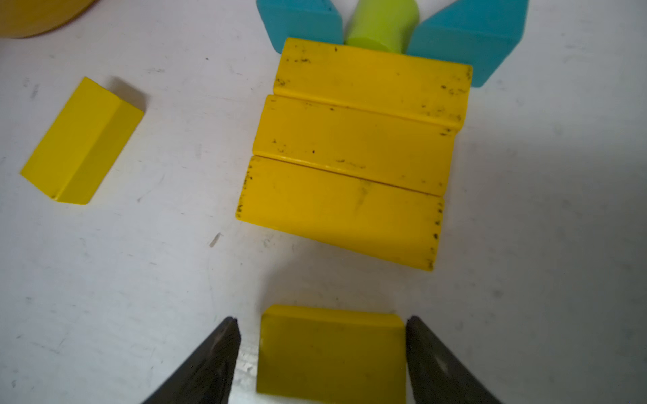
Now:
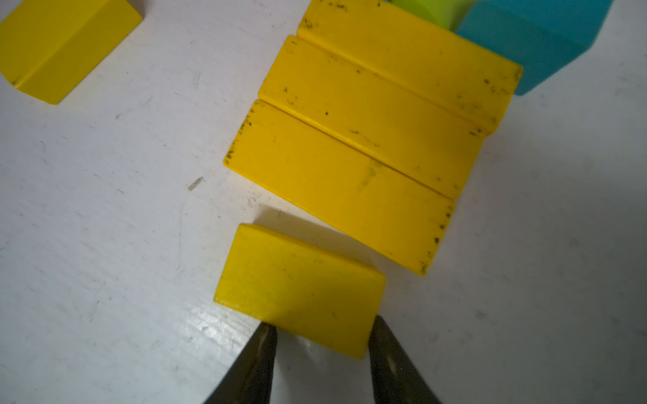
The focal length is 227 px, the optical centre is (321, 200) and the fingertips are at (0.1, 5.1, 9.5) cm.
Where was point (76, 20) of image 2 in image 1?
[94, 132]
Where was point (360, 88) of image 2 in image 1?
[336, 123]
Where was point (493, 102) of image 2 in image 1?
[453, 102]
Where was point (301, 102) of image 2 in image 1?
[290, 148]
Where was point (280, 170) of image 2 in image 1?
[285, 211]
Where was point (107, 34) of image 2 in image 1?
[119, 134]
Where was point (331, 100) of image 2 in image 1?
[314, 139]
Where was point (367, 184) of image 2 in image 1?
[362, 202]
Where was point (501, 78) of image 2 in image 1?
[455, 80]
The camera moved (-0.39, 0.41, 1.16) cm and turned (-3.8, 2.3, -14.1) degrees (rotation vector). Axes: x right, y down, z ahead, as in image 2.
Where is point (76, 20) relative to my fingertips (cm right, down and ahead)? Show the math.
Match in image 1: (94, 132)
Lens distortion: small, but non-square pixels can throw off triangulation
Estimated depth ~ 10.0 cm
Right of the camera ~ -10.8 cm
Down from the camera ~ -7.4 cm
Offset = (right, down, depth) - fingertips = (-10.8, -7.4, 10.0) - (0.1, 5.1, 9.5) = (-10.9, -12.5, 0.5) cm
Between the fingers? no
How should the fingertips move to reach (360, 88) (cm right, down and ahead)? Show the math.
Match in image 1: (336, 123)
Lens distortion: small, but non-square pixels can throw off triangulation
Estimated depth ~ 9.3 cm
Right of the camera ~ 1.6 cm
Down from the camera ~ -4.3 cm
Offset = (right, down, depth) - fingertips = (1.6, -4.3, 9.3) - (0.1, 5.1, 9.5) = (1.5, -9.4, -0.2) cm
Between the fingers? no
